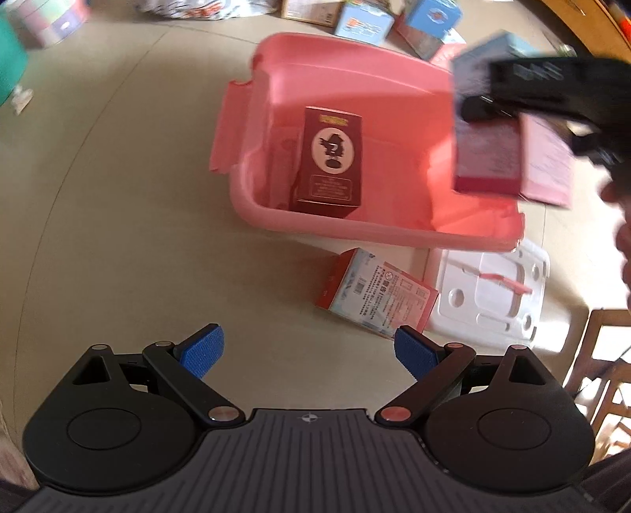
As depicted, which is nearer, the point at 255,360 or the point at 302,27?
the point at 255,360

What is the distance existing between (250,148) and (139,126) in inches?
9.85

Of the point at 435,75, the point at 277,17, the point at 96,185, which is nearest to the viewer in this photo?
the point at 435,75

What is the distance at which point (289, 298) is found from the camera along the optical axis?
346 millimetres

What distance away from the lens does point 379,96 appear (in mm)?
291

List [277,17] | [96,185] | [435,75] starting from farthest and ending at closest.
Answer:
[277,17] > [96,185] > [435,75]

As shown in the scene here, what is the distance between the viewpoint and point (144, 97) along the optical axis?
1.103 ft

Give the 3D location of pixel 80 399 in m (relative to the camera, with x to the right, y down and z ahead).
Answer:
(-0.060, 0.037, 0.053)

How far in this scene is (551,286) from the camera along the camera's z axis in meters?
0.432

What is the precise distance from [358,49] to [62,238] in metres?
0.429

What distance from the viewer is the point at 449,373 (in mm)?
77

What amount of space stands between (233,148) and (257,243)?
0.144 m

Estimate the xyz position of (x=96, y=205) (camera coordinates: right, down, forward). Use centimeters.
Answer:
(-28.3, -7.1, 31.3)

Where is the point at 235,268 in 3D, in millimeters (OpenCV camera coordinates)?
(-86, 11, 339)

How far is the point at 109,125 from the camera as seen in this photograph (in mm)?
324

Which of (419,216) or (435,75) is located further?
(419,216)

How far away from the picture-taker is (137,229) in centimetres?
32.2

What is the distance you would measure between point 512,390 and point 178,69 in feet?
1.649

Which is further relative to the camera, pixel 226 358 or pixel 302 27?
pixel 302 27

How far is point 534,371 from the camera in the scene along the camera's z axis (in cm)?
6.9

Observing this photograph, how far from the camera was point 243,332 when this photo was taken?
0.333 metres

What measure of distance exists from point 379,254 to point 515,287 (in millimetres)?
253

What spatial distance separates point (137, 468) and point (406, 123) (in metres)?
0.396
